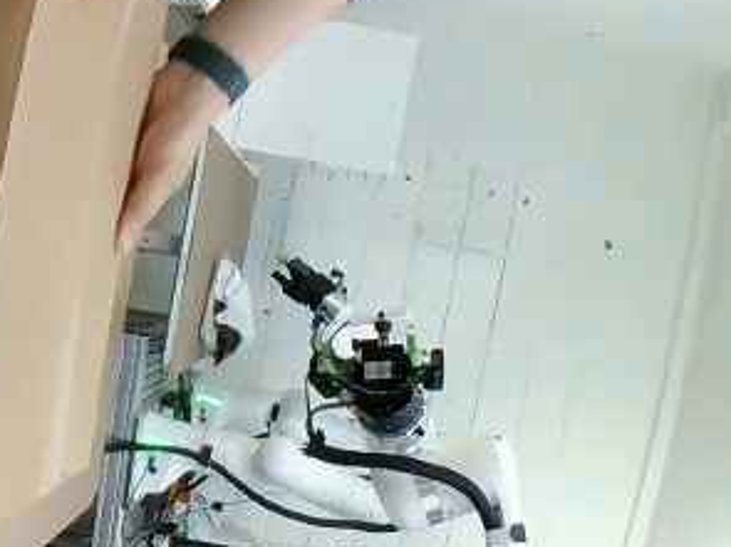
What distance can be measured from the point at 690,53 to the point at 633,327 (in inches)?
40.18

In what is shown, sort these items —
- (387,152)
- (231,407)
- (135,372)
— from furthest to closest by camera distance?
(231,407) → (387,152) → (135,372)

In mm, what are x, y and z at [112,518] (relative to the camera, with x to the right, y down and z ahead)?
(-557, 542, 1885)

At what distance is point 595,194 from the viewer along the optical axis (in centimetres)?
325.7

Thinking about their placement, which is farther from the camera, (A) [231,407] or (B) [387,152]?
(A) [231,407]

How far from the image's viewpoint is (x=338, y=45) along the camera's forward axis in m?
2.236

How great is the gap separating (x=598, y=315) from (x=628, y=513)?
2.484ft

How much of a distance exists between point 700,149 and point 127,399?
2346 millimetres

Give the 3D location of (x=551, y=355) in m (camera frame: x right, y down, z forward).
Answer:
(0.690, 0.291, 3.273)

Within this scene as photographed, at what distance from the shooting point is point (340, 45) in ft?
7.335

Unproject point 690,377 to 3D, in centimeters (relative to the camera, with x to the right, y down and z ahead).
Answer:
(117.5, 34.9, 308.8)

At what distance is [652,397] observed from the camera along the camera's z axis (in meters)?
3.241

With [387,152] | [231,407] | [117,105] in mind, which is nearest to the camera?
[117,105]

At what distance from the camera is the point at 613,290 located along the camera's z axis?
3.256 metres

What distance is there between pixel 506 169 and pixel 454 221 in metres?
0.273

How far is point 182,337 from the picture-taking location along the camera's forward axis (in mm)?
2070

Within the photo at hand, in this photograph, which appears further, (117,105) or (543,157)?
(543,157)

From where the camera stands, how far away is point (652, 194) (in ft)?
10.631

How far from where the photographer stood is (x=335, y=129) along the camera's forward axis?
7.344 ft

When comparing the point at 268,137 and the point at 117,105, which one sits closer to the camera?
the point at 117,105

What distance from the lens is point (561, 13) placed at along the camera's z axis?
2967mm

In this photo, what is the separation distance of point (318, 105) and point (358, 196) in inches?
43.15

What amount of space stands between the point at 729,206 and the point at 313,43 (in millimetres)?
1615
